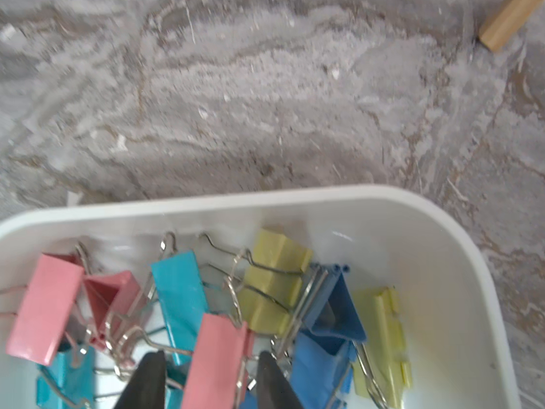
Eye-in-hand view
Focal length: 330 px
the surface at (378, 298) distance from lens (mm):
204
depth reading for the surface at (298, 48) (mm):
234
nearer item, the surface at (124, 169) vs the surface at (182, 395):
surface at (182, 395)
the surface at (13, 198) depth estimate (mm):
195
direct distance the surface at (378, 298)–the surface at (298, 48) (mm):
161
depth reading for the surface at (58, 58) (mm):
208
the surface at (285, 284) depth from viewpoint (mm):
194
